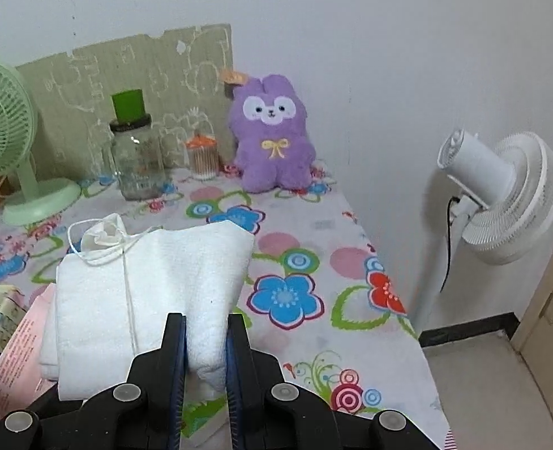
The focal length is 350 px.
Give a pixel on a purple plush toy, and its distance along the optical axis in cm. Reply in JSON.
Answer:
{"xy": [271, 144], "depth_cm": 56.5}

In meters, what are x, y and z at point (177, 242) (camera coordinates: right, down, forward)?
(-0.039, 0.007, 0.134)

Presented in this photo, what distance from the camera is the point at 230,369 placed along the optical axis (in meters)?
0.096

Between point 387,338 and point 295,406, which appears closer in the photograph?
point 295,406

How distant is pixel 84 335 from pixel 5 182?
78.2cm

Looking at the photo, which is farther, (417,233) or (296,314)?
(417,233)

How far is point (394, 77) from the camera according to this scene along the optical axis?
0.661m

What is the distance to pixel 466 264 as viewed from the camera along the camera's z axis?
96.9 centimetres

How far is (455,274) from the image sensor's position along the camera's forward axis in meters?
0.985

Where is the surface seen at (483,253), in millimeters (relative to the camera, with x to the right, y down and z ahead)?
(429, 52, 624)

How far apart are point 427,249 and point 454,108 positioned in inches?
14.93

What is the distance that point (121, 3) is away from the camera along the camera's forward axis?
0.515 metres

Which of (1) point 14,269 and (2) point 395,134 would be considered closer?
(1) point 14,269

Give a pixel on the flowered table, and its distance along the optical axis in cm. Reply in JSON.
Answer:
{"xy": [320, 302], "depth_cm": 36.4}

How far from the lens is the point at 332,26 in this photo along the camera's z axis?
1.958 ft

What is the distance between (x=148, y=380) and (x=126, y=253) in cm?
6.8

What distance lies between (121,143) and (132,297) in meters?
0.470

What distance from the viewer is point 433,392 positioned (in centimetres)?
26.2

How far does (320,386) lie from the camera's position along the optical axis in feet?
0.905

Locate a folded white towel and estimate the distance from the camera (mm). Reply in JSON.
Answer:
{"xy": [150, 285], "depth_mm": 126}
